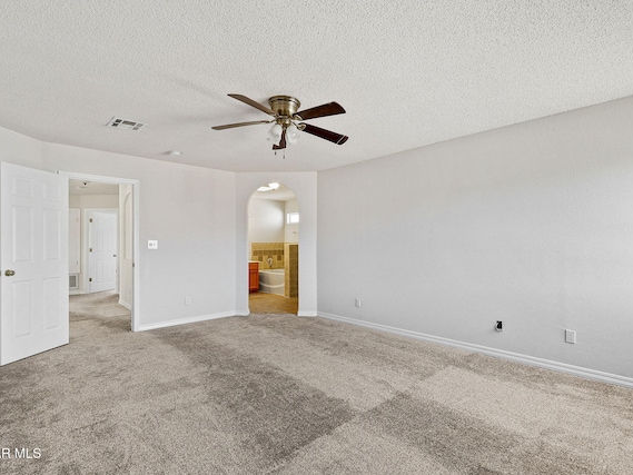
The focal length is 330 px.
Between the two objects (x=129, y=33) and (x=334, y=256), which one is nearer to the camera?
(x=129, y=33)

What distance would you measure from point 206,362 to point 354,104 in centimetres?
288

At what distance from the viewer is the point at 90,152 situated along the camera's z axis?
4323mm

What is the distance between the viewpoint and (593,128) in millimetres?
2965

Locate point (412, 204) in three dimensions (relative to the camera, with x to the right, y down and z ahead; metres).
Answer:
(1.25, -0.44, 4.33)

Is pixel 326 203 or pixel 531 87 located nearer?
pixel 531 87

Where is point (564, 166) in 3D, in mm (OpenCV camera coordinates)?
(2344, -671, 3113)

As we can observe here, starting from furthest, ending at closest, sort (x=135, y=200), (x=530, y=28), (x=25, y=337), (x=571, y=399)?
1. (x=135, y=200)
2. (x=25, y=337)
3. (x=571, y=399)
4. (x=530, y=28)

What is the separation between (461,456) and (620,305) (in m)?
2.14

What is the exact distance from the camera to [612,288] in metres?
2.87

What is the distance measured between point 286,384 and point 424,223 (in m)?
2.57

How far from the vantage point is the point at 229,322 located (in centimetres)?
514

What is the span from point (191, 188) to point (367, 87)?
3.54 m

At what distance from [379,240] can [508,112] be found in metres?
2.21

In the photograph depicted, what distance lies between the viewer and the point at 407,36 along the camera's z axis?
77.9 inches

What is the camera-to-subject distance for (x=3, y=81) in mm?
2515

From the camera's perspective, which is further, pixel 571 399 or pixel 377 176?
pixel 377 176

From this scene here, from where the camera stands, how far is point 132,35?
6.44 ft

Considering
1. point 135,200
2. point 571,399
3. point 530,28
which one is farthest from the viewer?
point 135,200

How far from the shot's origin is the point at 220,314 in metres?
5.47

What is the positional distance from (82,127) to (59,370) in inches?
96.0

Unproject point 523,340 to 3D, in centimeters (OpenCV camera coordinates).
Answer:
(210, 105, 334)

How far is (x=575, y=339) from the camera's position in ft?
9.95
